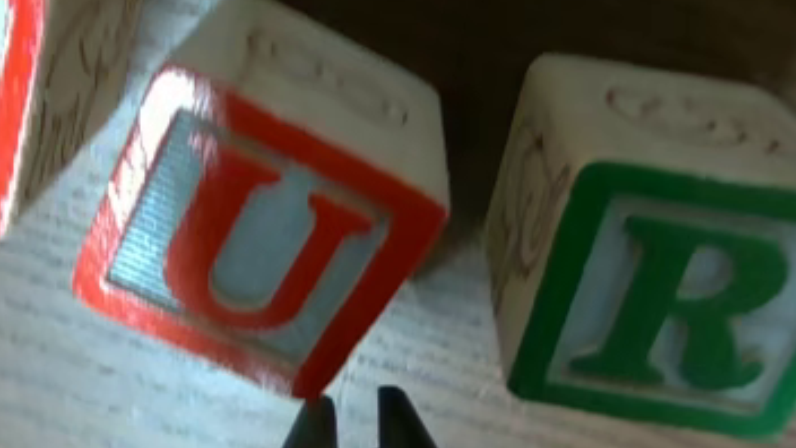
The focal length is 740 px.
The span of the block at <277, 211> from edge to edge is 3.0 cm.
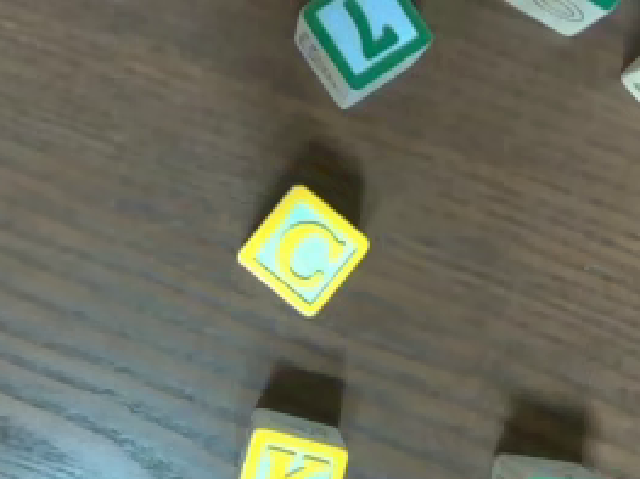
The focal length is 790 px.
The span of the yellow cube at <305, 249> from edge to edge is 3.0 cm.
